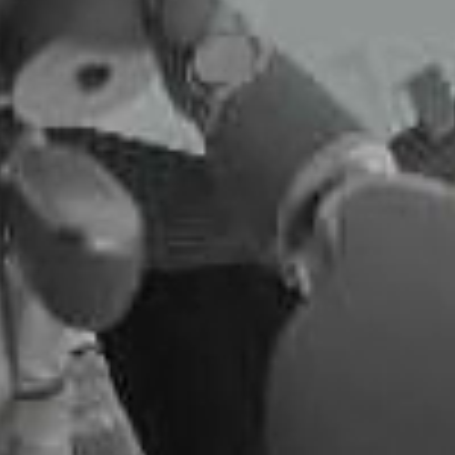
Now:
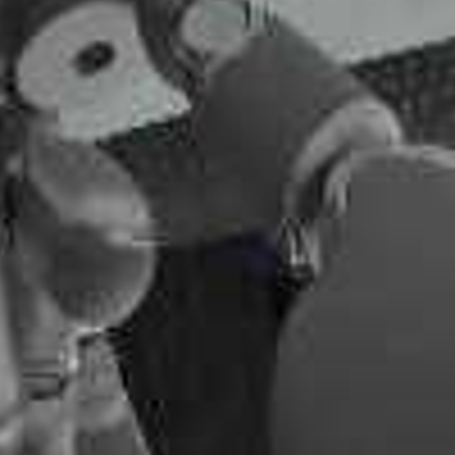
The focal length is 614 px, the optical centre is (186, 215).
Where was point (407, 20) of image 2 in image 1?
out of view
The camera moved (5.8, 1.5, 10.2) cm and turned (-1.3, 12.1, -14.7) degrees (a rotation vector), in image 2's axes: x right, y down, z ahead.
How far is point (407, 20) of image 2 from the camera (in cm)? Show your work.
Same point in image 1: out of view, so can't triangulate
Depth by eye ≈ 22.2 cm
